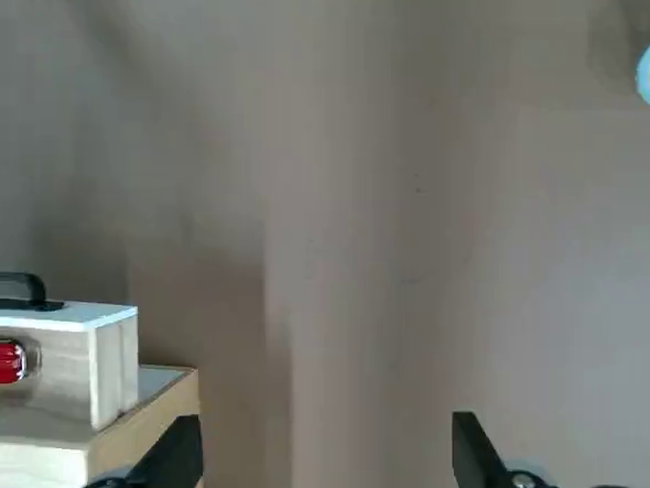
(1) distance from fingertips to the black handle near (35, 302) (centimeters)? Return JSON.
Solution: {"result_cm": 42.8}
